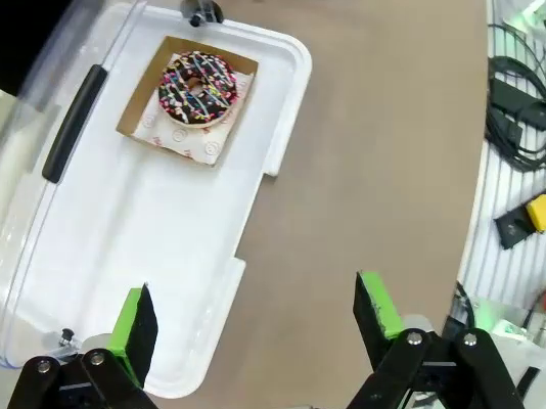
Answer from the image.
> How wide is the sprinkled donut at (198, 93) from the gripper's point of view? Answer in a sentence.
The physical width of the sprinkled donut at (198, 93) comes out to 3.6 inches.
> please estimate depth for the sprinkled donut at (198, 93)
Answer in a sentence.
The range from the camera to the sprinkled donut at (198, 93) is 16.3 inches.
